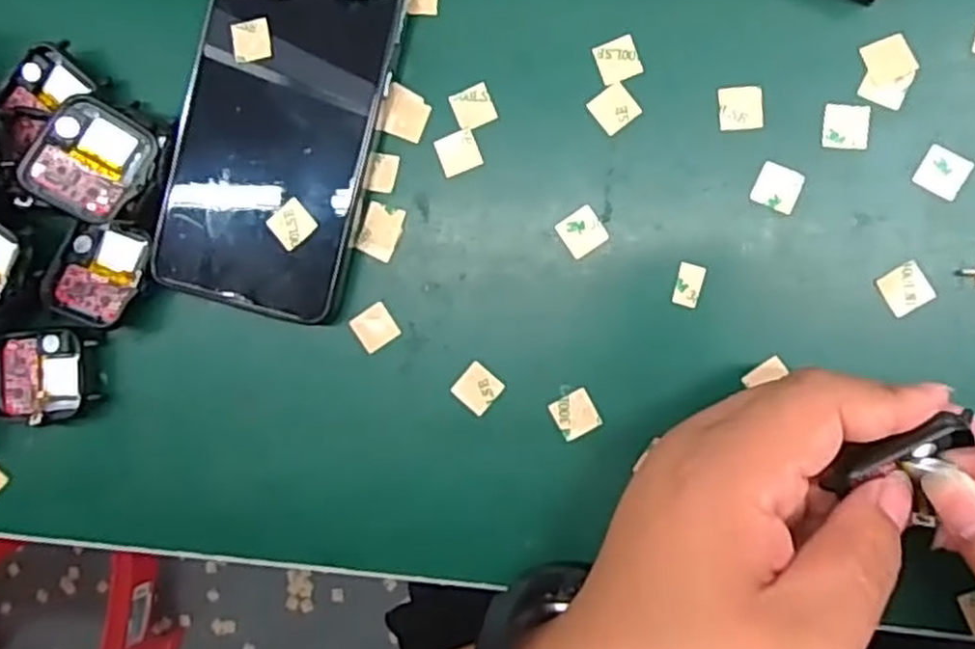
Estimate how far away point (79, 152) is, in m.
0.29
